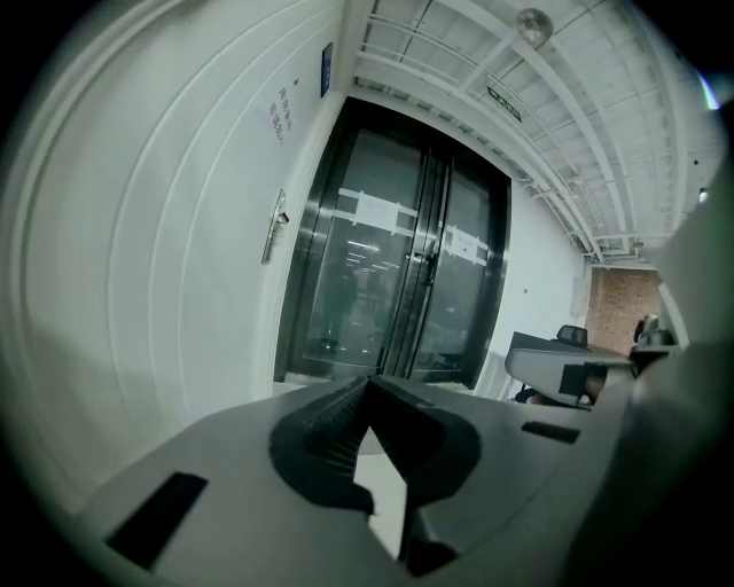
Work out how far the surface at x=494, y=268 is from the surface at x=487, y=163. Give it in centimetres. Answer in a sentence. The estimated distance from the surface at x=487, y=163 to the surface at x=494, y=268 is 116 cm.
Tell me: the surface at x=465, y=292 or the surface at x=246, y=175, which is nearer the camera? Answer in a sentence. Of the two, the surface at x=465, y=292 and the surface at x=246, y=175, the one nearest the camera is the surface at x=246, y=175.
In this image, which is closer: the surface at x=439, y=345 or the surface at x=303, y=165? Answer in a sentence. Between the surface at x=439, y=345 and the surface at x=303, y=165, the one that comes first in depth is the surface at x=303, y=165.
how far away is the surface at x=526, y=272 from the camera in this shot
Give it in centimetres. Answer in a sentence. Along the camera's viewing axis, the surface at x=526, y=272 is 158 cm out.
